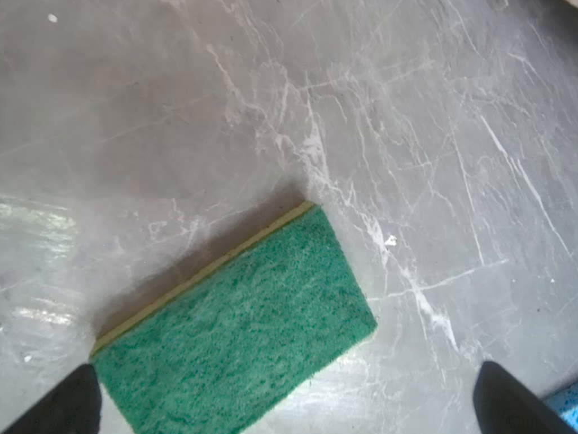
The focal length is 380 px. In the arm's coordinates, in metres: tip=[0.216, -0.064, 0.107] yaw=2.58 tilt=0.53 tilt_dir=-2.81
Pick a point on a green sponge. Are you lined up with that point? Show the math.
Green sponge: pixel (234, 341)
Going straight down, the gripper lands at: (230, 282)
Gap right in the picture ≈ 0.002 m
Gap up in the picture ≈ -0.025 m
Picture right, in the arm's axes = (cos(yaw), sin(yaw)) = (cos(2.58), sin(2.58)) = (-0.846, 0.533)
Picture up, in the arm's axes = (-sin(yaw), cos(yaw)) = (-0.533, -0.846)
Move = gap right × picture right + gap up × picture up = 0.002 × (-0.846, 0.533) + (-0.025) × (-0.533, -0.846) = (0.012, 0.022) m
New position = tip + move = (0.216, -0.064) + (0.012, 0.022) = (0.228, -0.042) m
Length of the move = √(0.012² + 0.022²) = 0.025 m
Lined up (within 0.02 m)? 0.025 ≥ 0.02, so no
